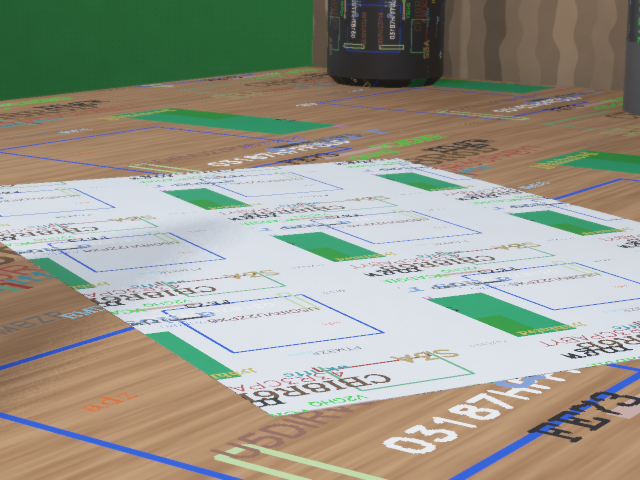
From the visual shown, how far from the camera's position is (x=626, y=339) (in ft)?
1.214

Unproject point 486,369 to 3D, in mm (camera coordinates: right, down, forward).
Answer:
(38, 30, 343)

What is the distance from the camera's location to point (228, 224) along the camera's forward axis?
0.508 meters

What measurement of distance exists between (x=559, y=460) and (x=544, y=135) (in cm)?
47.3

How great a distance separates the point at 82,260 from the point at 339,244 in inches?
3.27

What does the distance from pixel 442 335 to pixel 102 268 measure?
0.118m

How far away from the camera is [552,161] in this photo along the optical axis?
2.163 feet

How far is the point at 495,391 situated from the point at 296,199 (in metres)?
0.239

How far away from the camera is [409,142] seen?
713 mm

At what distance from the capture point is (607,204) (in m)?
0.556

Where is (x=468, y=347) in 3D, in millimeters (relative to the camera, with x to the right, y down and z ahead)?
(36, 26, 361)

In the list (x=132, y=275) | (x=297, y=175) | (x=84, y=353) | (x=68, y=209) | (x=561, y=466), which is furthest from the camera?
(x=297, y=175)

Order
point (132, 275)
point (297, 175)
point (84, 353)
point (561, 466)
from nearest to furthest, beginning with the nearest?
point (561, 466) → point (84, 353) → point (132, 275) → point (297, 175)

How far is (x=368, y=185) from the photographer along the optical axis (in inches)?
23.21

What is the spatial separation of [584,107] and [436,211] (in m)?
0.354

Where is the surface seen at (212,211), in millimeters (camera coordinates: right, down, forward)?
(-38, -10, 531)

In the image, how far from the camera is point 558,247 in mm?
478

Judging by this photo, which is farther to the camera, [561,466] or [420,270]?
[420,270]

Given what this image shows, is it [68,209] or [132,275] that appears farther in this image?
[68,209]

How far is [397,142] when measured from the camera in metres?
0.712

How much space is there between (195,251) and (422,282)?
0.257 feet

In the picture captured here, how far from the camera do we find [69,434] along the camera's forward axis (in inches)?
11.67
